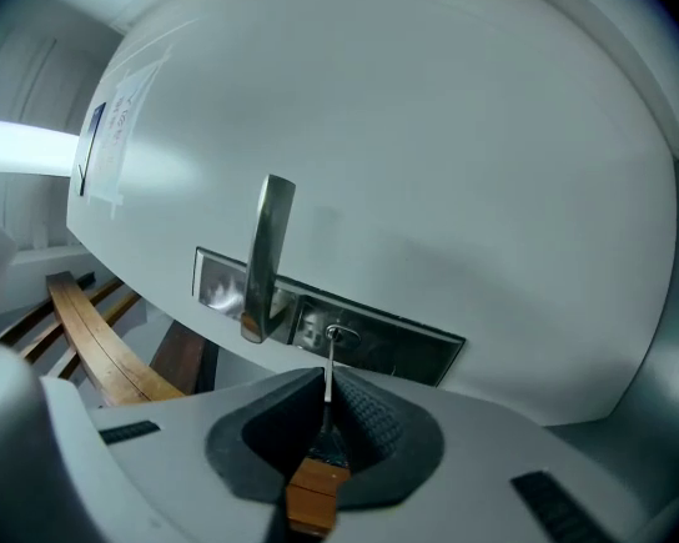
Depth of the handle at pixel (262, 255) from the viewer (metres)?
0.123 metres

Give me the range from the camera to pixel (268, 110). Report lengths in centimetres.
16.4 centimetres

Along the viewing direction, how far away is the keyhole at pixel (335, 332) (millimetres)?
194 millimetres

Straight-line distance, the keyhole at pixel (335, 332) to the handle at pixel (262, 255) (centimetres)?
11.5 centimetres

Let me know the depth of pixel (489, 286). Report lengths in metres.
0.169 metres

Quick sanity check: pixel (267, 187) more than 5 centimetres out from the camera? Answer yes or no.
yes

